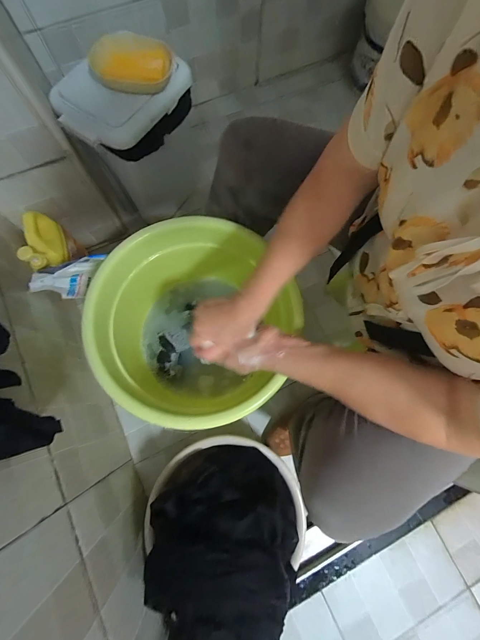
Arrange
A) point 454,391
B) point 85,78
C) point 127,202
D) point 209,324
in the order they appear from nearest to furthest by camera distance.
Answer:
point 454,391, point 209,324, point 85,78, point 127,202

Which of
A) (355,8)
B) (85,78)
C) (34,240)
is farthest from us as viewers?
(355,8)

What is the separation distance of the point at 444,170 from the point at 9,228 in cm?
76.6

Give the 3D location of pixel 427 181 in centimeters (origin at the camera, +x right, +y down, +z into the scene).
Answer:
(15.3, -11.2, 22.7)

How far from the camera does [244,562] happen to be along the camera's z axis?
1.526 feet

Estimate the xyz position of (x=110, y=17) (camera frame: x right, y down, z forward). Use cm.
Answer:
(-32.4, -75.8, 69.9)

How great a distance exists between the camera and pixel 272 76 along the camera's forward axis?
959 mm

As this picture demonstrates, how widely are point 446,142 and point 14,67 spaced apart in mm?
604

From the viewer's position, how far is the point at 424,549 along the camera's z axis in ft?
2.094

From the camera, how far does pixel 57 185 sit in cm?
60.6

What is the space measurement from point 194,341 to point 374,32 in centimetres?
109.7

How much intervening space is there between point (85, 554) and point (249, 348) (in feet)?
1.262

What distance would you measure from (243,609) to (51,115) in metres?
0.891

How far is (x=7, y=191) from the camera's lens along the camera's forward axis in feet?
1.879

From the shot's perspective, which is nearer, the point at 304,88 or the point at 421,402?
the point at 421,402

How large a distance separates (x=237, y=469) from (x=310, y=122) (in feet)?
4.008

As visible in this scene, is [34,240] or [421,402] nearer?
[421,402]

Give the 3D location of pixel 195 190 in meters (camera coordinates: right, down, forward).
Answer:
(-0.122, -0.354, 0.766)

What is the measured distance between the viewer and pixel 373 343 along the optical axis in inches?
16.40

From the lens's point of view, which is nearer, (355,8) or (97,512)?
(97,512)

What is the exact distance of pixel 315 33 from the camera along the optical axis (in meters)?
0.904

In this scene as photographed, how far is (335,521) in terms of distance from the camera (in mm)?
293

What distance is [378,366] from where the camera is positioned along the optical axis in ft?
1.073
